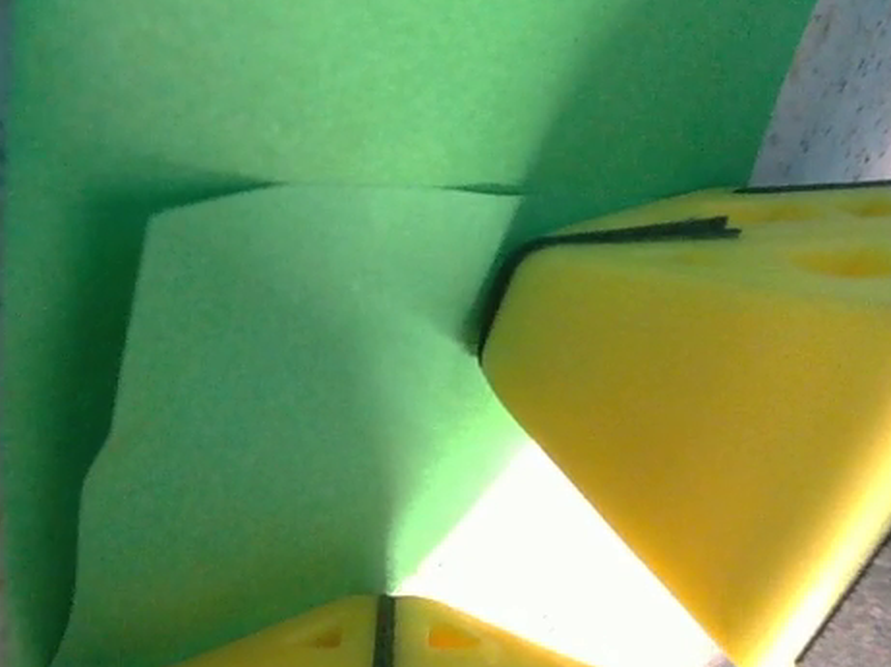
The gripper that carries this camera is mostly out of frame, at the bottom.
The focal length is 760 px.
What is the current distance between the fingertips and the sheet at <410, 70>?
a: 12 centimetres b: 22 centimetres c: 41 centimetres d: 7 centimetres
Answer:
d
